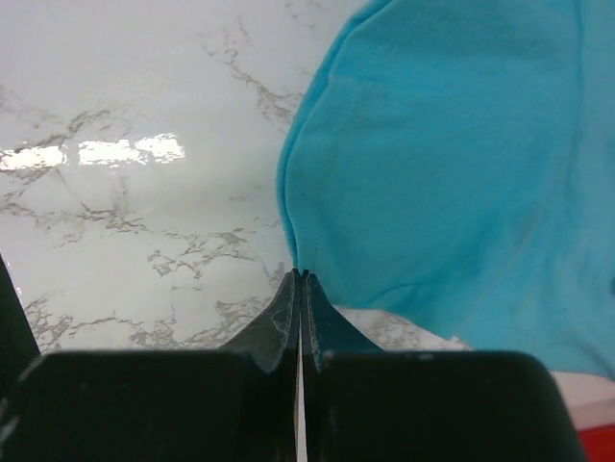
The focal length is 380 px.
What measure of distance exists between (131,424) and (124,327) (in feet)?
0.53

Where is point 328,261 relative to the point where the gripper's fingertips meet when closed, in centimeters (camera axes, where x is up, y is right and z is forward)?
(0.7, 1.2, 2.9)

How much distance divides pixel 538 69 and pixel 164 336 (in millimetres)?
205

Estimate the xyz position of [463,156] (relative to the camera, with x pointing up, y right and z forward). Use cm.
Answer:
(3.4, 7.1, 16.9)

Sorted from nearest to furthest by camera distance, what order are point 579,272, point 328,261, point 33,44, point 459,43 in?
point 33,44 < point 459,43 < point 328,261 < point 579,272

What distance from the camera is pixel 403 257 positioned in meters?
0.18

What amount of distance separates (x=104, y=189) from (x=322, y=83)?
0.10 metres

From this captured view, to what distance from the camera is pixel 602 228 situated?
0.645 feet

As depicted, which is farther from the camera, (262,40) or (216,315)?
(216,315)

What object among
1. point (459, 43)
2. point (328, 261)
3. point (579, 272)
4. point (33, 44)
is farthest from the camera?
point (579, 272)

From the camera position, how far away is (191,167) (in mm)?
150

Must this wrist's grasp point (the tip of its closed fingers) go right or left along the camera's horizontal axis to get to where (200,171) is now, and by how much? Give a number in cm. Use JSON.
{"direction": "left", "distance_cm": 4.1}

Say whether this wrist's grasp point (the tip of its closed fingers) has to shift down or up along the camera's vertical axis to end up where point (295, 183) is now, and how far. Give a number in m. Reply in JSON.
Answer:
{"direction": "up", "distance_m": 0.041}

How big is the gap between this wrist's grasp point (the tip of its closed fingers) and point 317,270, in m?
0.03

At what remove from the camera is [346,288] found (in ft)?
0.60

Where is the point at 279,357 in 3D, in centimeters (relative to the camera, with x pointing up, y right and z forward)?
(-2.4, -0.5, 7.1)

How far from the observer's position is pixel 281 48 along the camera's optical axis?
0.457 ft

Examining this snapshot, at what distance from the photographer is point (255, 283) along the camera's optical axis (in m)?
0.18

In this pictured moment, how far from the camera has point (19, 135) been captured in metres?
0.13

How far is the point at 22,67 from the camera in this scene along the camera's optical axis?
12.7 centimetres

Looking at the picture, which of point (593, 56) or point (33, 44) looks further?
point (593, 56)

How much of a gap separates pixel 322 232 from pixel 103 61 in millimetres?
107

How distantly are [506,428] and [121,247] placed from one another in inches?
6.24

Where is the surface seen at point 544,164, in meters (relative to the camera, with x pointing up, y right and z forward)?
(0.032, 0.113, 0.177)

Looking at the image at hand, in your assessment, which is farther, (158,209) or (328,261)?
(328,261)

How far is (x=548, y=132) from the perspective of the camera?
0.17 metres

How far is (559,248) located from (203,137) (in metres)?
0.19
